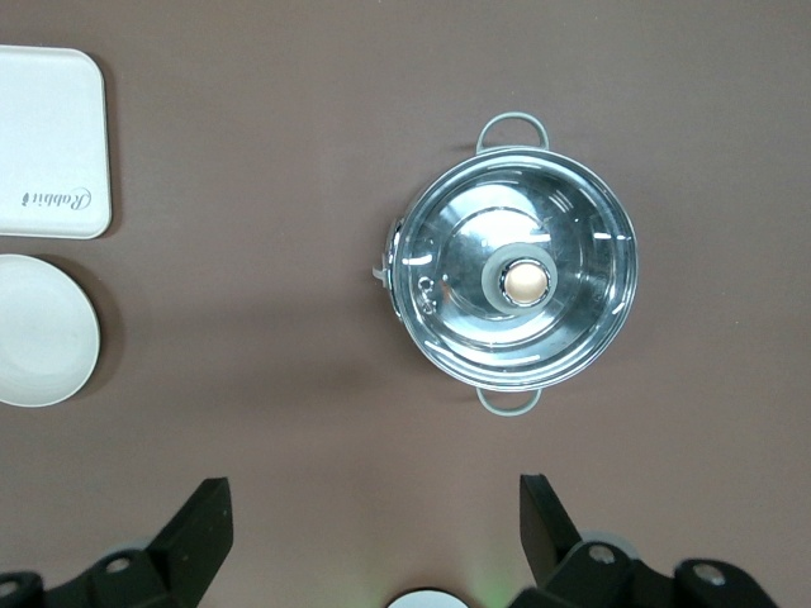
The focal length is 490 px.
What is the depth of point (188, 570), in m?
0.119
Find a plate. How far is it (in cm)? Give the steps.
Pixel: (48, 323)
Endpoints: (50, 265), (50, 404)
Size in pixels = 404 - 265 = 139 px
True size ≈ 18.3 cm
Depth = focal length · true size / size in pixels = 490 · 18.3 / 139 = 64.5 cm
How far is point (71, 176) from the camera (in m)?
0.599
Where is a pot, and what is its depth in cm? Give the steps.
Pixel: (508, 272)
Endpoints: (429, 360), (599, 179)
Size in pixels = √((599 - 429)² + (360 - 179)²) = 248 px
True size ≈ 24.4 cm
Depth = focal length · true size / size in pixels = 490 · 24.4 / 248 = 48.2 cm
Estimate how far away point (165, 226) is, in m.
0.612
